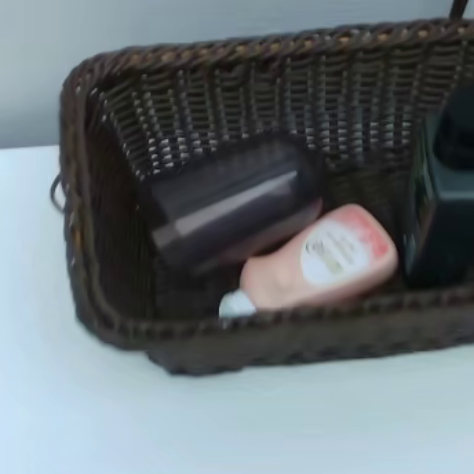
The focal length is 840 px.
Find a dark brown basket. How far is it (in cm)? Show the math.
Position in the image: (353, 87)
Edge pixels: (333, 29), (364, 356)
Apparent size = √((364 - 333)² + (356 - 29)²) = 328 px
True size ≈ 19.5 cm
Depth = focal length · true size / apparent size = 840 · 19.5 / 328 = 49.9 cm
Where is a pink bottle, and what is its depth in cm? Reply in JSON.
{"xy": [343, 254], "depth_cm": 49.9}
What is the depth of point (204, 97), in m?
0.52
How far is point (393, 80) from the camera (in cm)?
52.3
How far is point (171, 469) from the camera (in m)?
0.49
